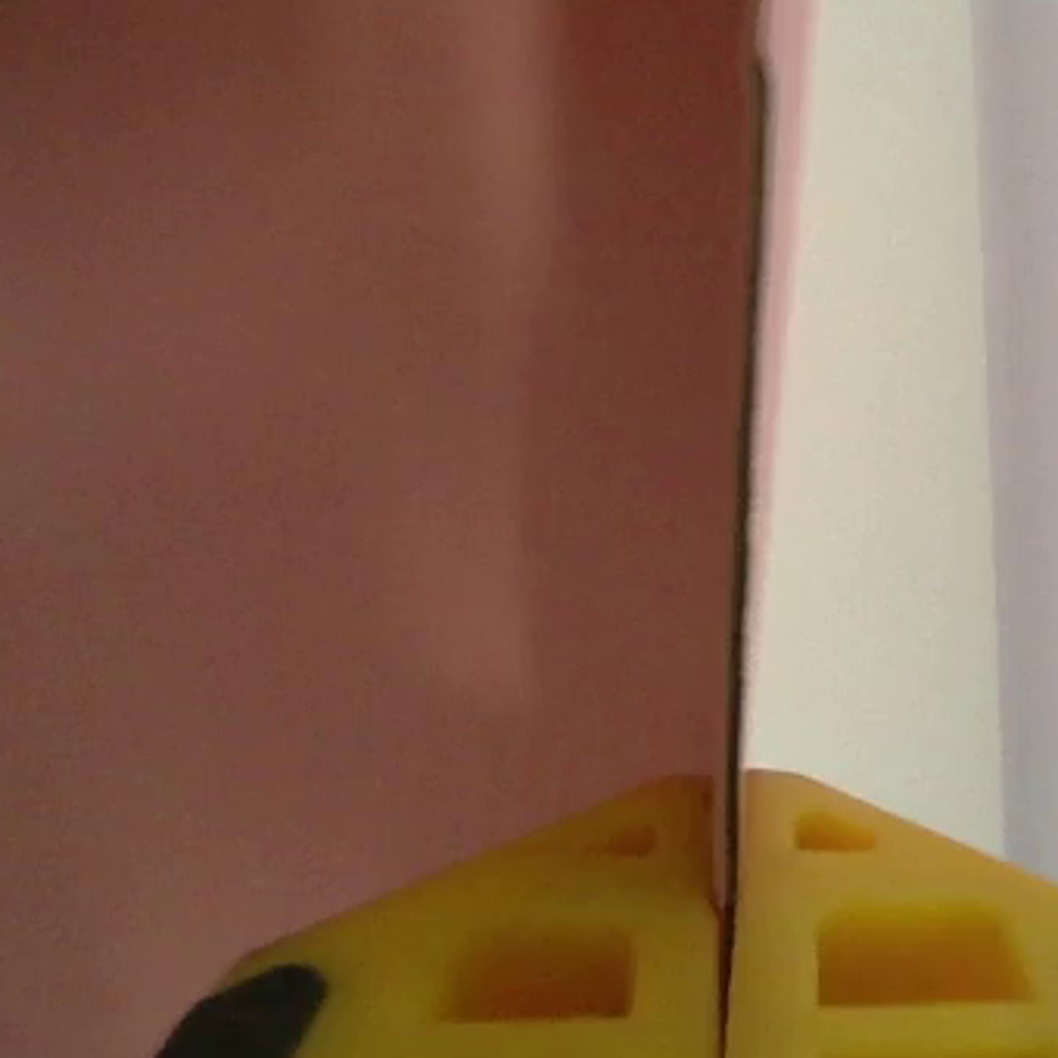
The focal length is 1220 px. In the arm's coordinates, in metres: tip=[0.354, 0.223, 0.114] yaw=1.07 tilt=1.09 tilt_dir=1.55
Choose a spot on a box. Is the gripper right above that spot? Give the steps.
Box: pixel (241, 138)
Spot straight below the gripper: (109, 679)
Offset right in the picture ≈ 0.012 m
Offset up in the picture ≈ 0.060 m
Picture right, in the arm's axes = (cos(yaw), sin(yaw)) = (cos(1.07), sin(1.07)) = (0.480, 0.877)
Picture up, in the arm's axes = (-sin(yaw), cos(yaw)) = (-0.877, 0.480)
Move = offset right * picture right + offset up * picture up = 0.012 * (0.480, 0.877) + 0.060 * (-0.877, 0.480) = (-0.047, 0.039) m
Target = tip + move = (0.354, 0.223) + (-0.047, 0.039) = (0.307, 0.262) m
Distance to move = sqrt((-0.047)^2 + 0.039^2) = 0.061 m
Lined up (within 0.02 m)? 0.061 >= 0.02, so no
